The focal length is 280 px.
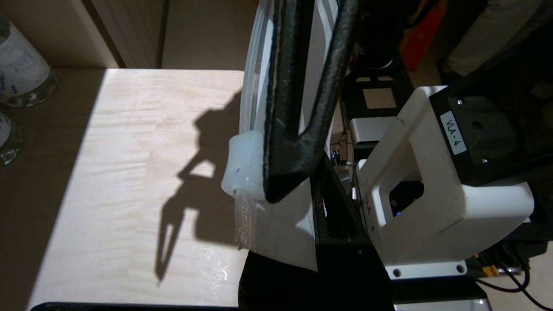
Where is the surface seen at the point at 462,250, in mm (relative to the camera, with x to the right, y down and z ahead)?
(220, 110, 334)

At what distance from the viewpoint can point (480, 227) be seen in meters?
0.248

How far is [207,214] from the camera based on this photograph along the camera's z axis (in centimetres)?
28.4

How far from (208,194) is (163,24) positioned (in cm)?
147.6

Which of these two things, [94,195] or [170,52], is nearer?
[94,195]

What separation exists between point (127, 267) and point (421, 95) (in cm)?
32.2

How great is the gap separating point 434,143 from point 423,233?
9.4 cm

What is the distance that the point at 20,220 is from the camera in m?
0.269

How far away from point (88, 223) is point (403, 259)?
0.368m

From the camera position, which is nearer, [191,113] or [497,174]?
[497,174]

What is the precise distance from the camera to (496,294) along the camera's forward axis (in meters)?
0.433

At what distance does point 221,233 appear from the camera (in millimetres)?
278

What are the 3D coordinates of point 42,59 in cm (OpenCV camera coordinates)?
(-27.1, -11.5, 31.9)

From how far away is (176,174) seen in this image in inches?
11.91

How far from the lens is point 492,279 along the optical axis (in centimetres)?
42.6

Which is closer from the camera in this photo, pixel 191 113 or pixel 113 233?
pixel 113 233

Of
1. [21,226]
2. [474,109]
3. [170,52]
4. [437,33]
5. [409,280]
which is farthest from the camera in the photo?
[437,33]

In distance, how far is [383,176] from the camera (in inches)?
15.43

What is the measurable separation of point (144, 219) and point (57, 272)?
0.084 metres

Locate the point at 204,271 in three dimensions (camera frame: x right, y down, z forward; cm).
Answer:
(-6.9, 10.4, 25.9)

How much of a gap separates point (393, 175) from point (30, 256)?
413mm

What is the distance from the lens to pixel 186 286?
25.3cm

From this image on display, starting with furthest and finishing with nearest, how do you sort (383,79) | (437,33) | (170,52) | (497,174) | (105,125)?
(437,33) → (170,52) → (383,79) → (105,125) → (497,174)
